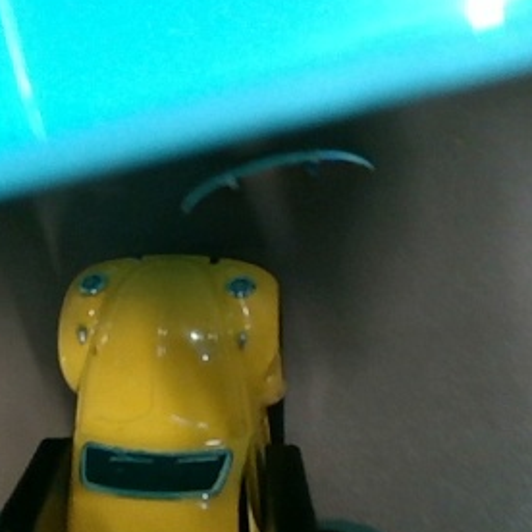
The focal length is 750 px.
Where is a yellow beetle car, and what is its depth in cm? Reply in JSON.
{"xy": [168, 338], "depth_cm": 14.4}
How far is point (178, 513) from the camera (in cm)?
13.5
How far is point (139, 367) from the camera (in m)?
0.143
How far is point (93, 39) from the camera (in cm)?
16.9
